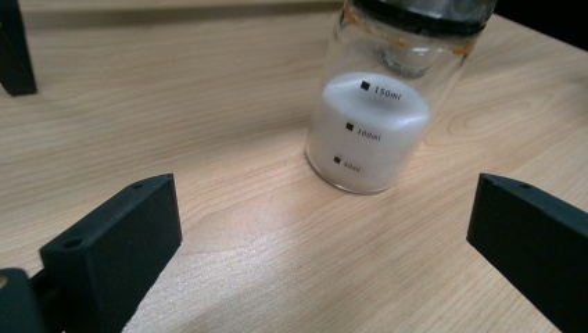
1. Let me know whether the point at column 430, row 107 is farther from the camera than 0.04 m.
Yes
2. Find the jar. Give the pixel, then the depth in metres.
column 368, row 131, 0.106 m
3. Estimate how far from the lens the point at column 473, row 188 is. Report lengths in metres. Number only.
0.149
